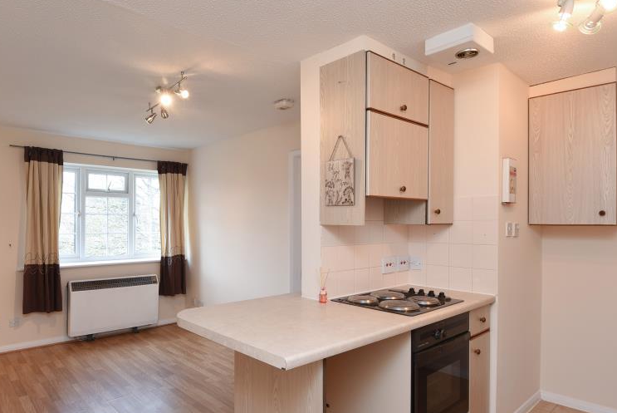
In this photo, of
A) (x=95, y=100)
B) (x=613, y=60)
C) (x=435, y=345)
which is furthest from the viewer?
(x=95, y=100)

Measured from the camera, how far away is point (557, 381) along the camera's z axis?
3.10 meters

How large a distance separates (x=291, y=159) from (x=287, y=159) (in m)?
0.06

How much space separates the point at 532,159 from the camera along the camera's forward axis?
299cm

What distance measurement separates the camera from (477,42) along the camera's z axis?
217 centimetres

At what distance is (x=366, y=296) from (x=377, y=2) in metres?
1.60

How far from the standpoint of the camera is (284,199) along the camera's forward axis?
428cm

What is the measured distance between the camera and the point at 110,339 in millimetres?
4623

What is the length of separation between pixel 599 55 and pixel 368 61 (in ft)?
4.74

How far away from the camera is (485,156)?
269cm

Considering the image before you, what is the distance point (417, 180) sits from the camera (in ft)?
8.23

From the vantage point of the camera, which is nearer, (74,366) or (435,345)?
(435,345)

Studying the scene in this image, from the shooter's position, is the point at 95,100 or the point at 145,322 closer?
the point at 95,100

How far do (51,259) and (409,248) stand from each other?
3.83 m

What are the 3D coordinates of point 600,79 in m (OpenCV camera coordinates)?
(1.88, -0.81, 2.80)

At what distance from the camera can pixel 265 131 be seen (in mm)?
4482

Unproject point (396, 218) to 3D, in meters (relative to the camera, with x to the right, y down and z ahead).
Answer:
(0.58, 0.08, 2.76)

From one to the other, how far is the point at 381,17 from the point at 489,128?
42.8 inches

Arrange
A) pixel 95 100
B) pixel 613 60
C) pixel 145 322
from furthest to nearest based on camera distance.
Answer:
pixel 145 322 → pixel 95 100 → pixel 613 60

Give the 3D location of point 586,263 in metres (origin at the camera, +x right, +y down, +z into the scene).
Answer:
(1.99, 0.41, 3.04)

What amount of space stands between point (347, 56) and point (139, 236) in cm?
409

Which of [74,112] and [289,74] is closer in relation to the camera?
[289,74]

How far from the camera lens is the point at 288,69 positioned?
2723 mm
